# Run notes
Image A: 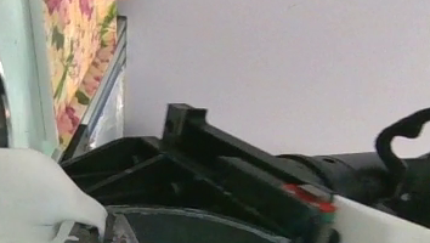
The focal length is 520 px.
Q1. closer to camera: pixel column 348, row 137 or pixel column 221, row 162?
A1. Pixel column 221, row 162.

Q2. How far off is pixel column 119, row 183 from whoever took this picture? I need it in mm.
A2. Around 213 mm.

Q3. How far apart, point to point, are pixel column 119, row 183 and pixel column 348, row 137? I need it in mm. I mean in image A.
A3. Around 711 mm.

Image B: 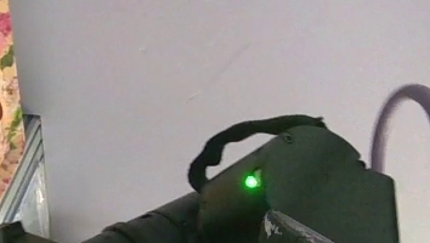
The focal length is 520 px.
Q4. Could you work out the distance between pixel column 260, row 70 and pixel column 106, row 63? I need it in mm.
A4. Around 212 mm.

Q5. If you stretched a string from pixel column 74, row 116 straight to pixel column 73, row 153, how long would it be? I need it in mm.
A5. Around 77 mm.

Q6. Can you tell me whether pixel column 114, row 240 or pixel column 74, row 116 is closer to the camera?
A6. Pixel column 114, row 240.

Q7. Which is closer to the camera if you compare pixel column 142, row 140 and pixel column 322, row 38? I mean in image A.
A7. Pixel column 142, row 140.

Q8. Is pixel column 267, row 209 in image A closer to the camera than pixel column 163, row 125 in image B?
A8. Yes.

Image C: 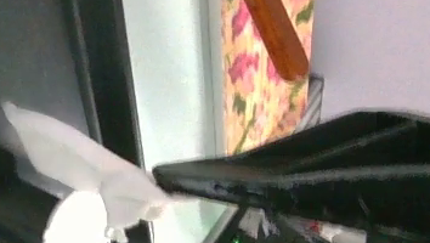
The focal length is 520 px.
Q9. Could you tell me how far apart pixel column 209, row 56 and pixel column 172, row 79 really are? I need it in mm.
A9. Around 63 mm.

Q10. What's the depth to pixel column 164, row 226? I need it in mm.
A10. Around 486 mm.

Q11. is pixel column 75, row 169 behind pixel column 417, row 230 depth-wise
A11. Yes.

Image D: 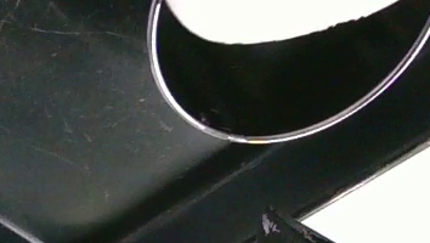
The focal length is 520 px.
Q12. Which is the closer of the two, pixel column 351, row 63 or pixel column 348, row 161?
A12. Pixel column 351, row 63.

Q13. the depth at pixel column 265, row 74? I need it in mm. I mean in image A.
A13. Around 820 mm.

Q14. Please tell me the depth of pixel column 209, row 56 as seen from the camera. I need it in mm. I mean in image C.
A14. Around 477 mm.

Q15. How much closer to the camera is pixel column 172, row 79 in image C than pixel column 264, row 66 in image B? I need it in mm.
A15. 307 mm.

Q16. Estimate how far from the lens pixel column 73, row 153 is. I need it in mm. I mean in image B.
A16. Around 833 mm.

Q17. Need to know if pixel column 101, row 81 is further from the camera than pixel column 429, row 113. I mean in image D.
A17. No.

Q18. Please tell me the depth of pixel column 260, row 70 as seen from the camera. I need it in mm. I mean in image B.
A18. Around 737 mm.

